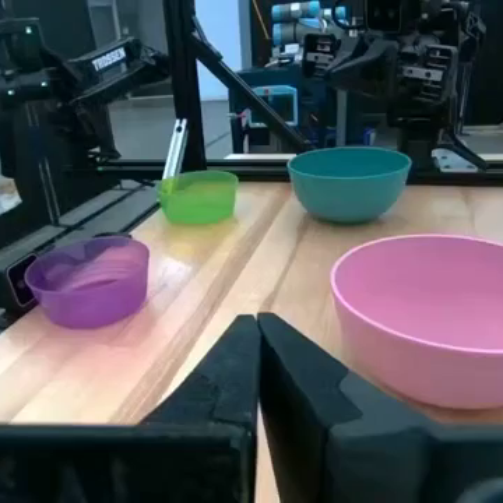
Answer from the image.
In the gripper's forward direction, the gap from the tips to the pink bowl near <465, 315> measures 207 millimeters.
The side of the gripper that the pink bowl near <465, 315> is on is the right.
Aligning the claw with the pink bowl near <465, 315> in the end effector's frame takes 184 millimeters to the right and 107 millimeters down.
